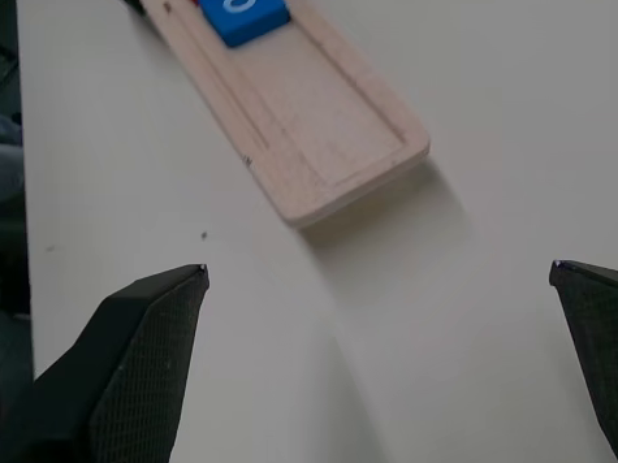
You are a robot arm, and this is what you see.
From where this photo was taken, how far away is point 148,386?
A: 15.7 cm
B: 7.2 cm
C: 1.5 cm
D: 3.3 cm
B
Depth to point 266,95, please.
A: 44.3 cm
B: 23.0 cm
B
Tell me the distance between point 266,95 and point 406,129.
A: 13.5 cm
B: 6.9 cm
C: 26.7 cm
B
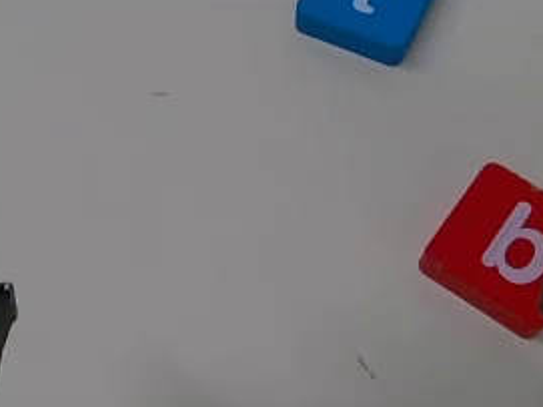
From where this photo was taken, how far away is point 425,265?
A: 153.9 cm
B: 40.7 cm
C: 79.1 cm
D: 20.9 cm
D
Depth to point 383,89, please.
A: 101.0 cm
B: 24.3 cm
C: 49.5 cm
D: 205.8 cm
B
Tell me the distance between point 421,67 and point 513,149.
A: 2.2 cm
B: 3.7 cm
B
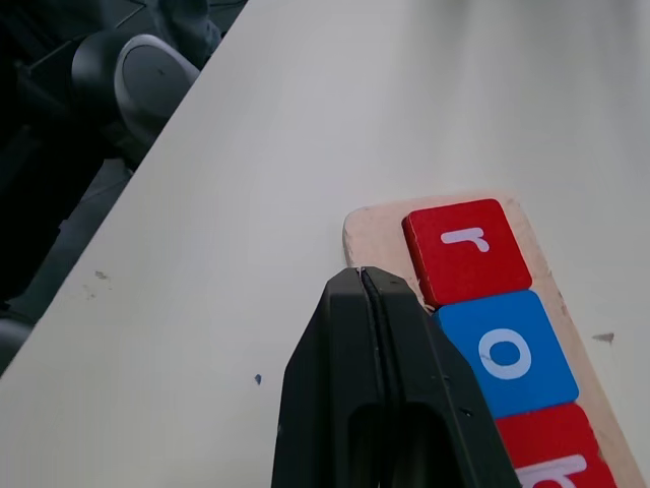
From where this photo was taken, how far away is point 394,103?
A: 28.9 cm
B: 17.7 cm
B
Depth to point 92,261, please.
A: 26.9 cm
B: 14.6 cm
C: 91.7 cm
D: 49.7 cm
B
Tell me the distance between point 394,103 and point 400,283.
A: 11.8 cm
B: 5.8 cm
A
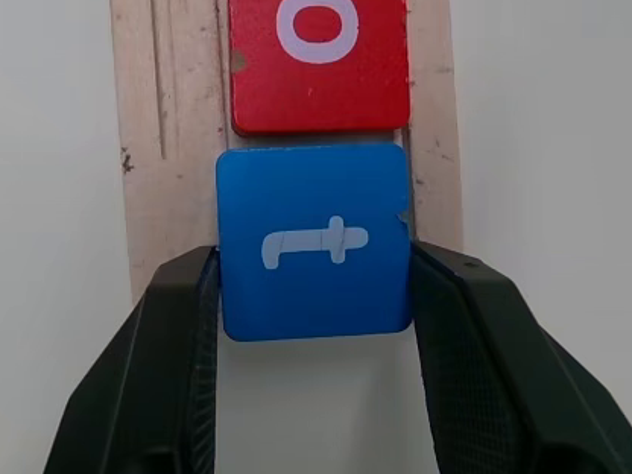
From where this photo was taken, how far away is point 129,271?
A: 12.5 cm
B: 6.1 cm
A
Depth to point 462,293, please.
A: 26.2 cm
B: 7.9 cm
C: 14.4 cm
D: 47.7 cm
B
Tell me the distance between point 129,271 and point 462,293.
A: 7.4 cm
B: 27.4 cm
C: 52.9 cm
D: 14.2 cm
A
